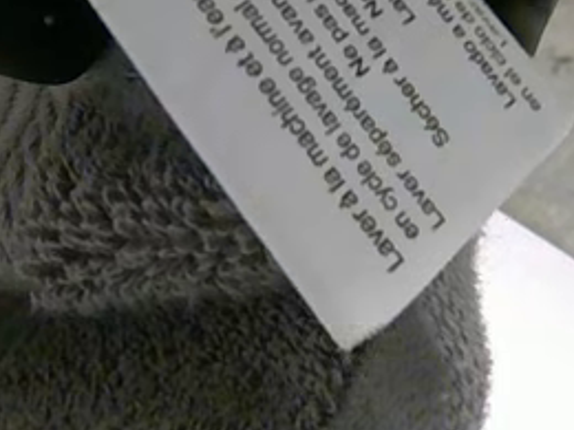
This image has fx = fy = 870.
Q: Give me the depth of point <508, 345>. Use m. Tell me briefly.
A: The estimated depth of point <508, 345> from the camera is 0.491 m.
Q: the depth at point <566, 391>? Use m. Tell me briefly.
A: Relative to the camera, point <566, 391> sits at a depth of 0.486 m.
Q: Please compute the straight-line distance between point <515, 261> and point <544, 402>. Use m. Tell me briefly.
A: Straight-line distance, point <515, 261> to point <544, 402>: 0.124 m.
Q: So how far away from us is point <544, 402> in this picture? Use m. Tell me briefly.
A: Looking through the camera, point <544, 402> is about 0.467 m away.
Q: What is the range offset of point <515, 261> behind point <564, 426>? Use m. Tell me briefly.
A: Seen from the camera, point <515, 261> lies further off than point <564, 426> by about 0.112 m.
Q: what is distance of point <513, 371> to the camera
Use m. Tell me briefly.
A: The z-distance from the camera to point <513, 371> is 0.473 m.
